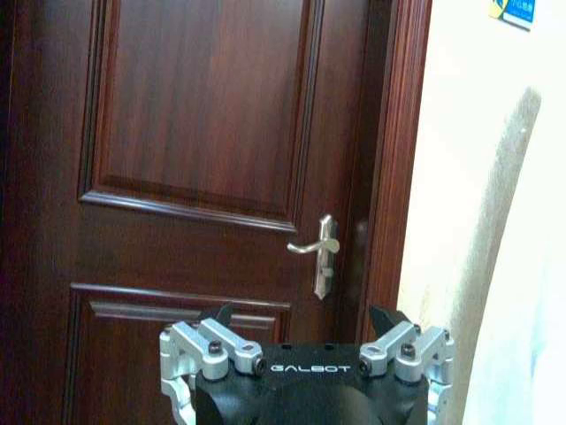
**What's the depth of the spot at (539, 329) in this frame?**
Roughly 70.1 cm from the viewpoint.

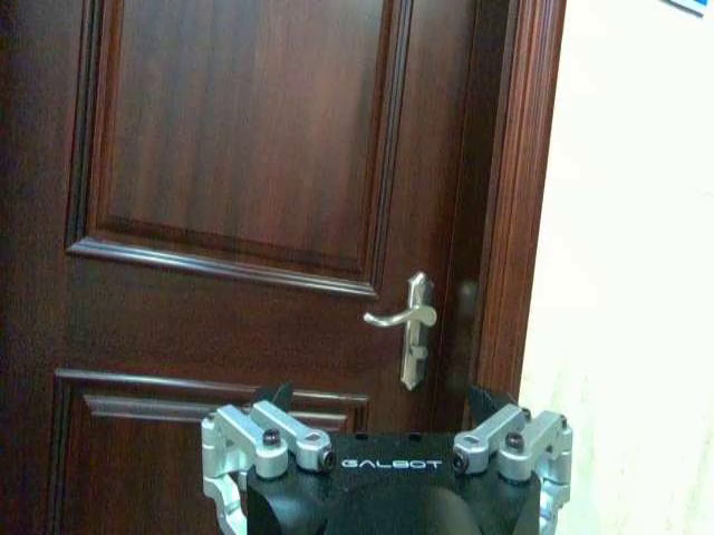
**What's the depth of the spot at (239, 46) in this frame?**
Roughly 52.0 cm from the viewpoint.

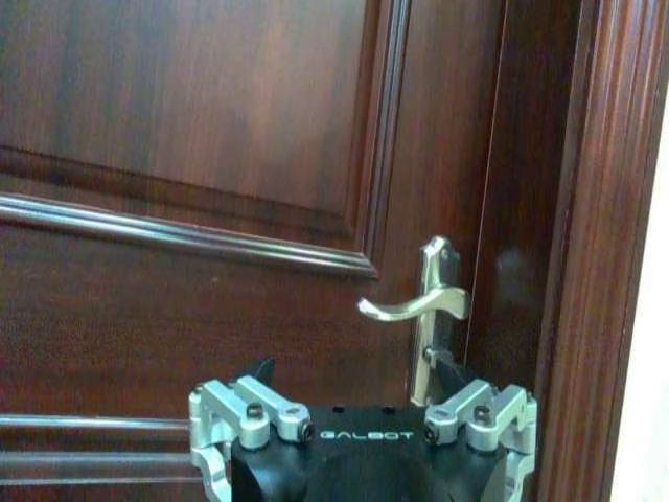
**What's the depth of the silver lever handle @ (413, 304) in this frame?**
Roughly 32.0 cm from the viewpoint.

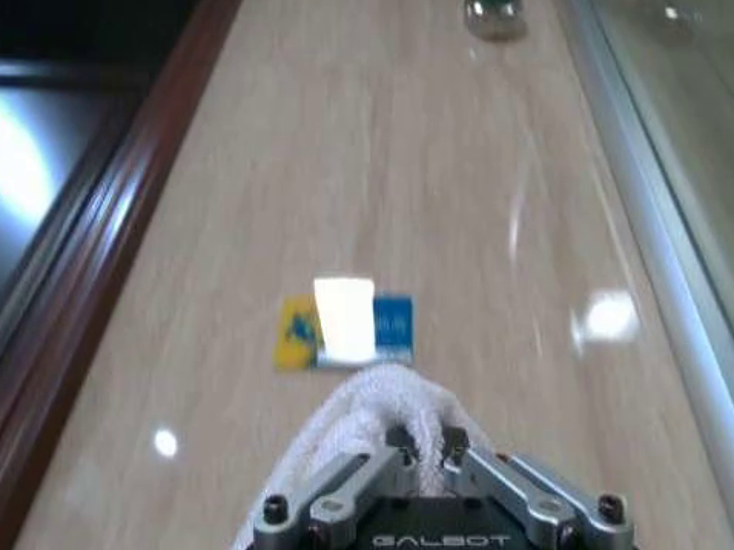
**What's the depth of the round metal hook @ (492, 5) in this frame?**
Roughly 74.1 cm from the viewpoint.

